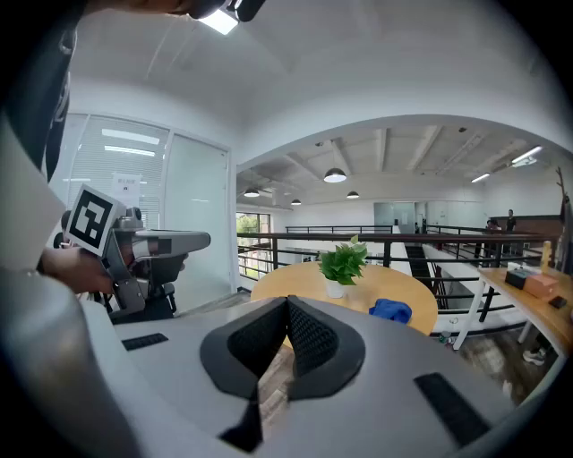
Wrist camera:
Out of point [259, 114] and point [363, 240], closest to the camera is point [363, 240].
From where the picture was taken, point [263, 154] is about 6.1 ft away.
In this image, the depth of point [233, 230] is roughly 7.0 ft.
From the viewpoint of this photo, point [185, 219] is 5.1 ft away.
